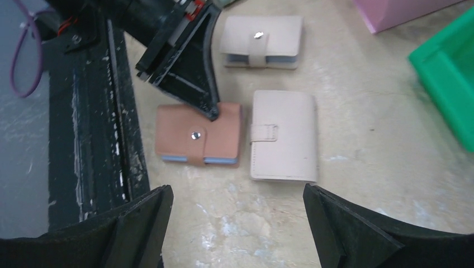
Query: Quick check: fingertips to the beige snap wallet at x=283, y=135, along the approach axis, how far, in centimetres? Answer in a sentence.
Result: The fingertips would come level with the beige snap wallet at x=283, y=135 after a forward move of 11.7 cm.
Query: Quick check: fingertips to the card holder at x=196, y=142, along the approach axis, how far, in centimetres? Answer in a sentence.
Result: The fingertips would come level with the card holder at x=196, y=142 after a forward move of 13.0 cm.
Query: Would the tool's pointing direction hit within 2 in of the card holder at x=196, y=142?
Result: No.
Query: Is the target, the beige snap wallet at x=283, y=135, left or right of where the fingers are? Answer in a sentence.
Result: Horizontally, the beige snap wallet at x=283, y=135 is offset from the gripper to the right.
